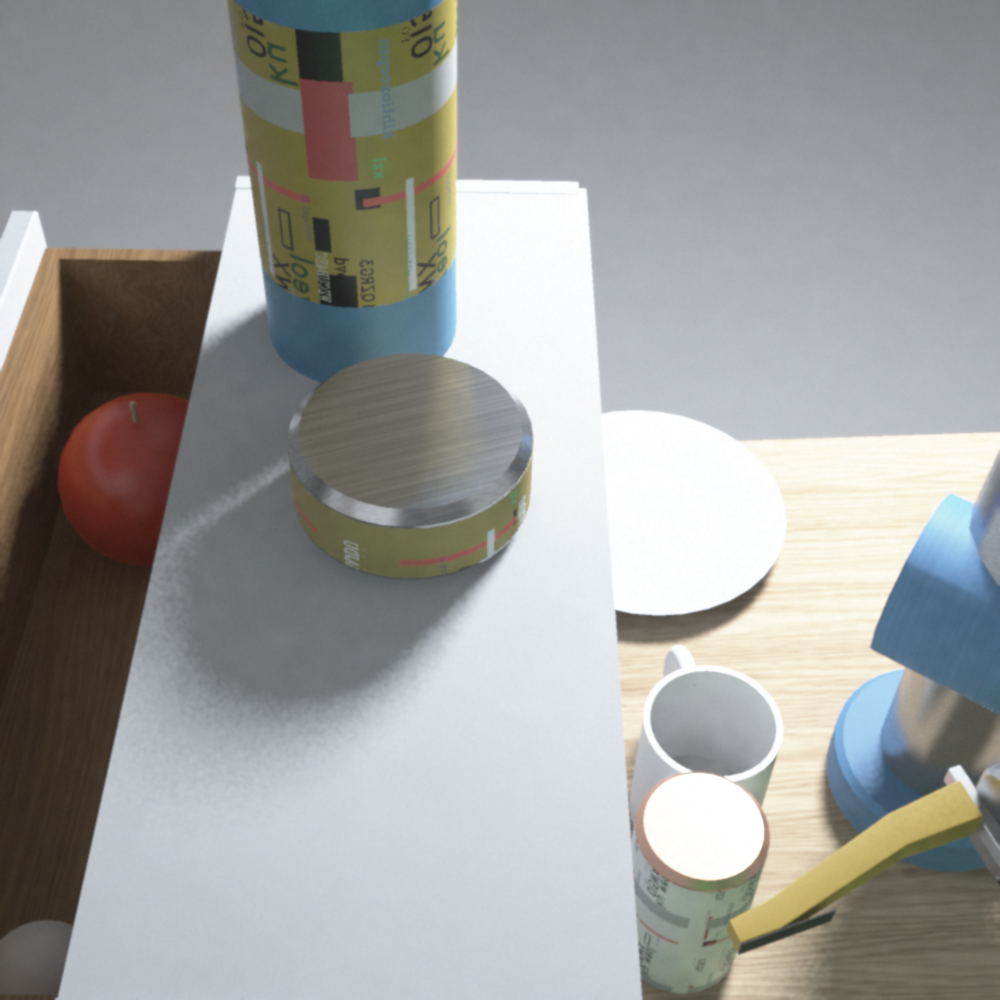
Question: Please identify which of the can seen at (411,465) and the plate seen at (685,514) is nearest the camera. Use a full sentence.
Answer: Looking at the can seen at (411,465) and the plate seen at (685,514), what sits nearer the lens is the can.

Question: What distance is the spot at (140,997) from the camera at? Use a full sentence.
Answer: The distance between the camera and the spot at (140,997) comes out to 38.4 cm.

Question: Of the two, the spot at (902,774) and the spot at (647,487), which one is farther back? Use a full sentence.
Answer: Of the spot at (902,774) and the spot at (647,487), the more remote from the camera is the spot at (647,487).

